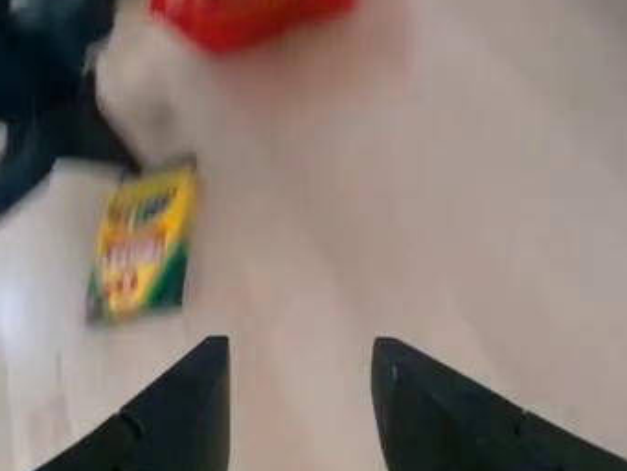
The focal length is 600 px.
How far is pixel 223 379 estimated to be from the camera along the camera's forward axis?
8.6cm

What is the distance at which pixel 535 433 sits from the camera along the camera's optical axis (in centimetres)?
7.2

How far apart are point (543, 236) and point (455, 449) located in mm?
236

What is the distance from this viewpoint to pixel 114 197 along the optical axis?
1.392 ft

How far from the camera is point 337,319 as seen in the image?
1.030ft

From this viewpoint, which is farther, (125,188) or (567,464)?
(125,188)

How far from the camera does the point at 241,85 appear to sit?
43.3 cm

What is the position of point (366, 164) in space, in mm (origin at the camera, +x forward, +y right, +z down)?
(354, 30, -41)

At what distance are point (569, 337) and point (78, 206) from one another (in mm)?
350

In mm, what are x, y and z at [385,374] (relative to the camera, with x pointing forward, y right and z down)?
(101, 12, 23)

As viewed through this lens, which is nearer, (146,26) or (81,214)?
(81,214)

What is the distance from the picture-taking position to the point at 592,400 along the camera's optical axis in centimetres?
25.1

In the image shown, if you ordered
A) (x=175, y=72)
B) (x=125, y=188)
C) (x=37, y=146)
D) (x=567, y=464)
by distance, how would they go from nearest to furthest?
(x=567, y=464) < (x=37, y=146) < (x=125, y=188) < (x=175, y=72)

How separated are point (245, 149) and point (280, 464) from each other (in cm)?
20.5

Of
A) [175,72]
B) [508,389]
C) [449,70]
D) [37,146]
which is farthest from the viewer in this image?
[175,72]

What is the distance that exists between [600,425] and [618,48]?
19.1cm

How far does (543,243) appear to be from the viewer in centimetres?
29.0

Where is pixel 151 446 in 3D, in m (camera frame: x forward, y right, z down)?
(0.062, -0.018, 0.023)

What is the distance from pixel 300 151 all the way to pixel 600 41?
17.1 cm

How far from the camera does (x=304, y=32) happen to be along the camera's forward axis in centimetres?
43.2

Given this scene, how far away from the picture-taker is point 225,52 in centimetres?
45.9

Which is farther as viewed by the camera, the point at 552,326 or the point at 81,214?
the point at 81,214

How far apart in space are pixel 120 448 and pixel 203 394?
0.055 ft
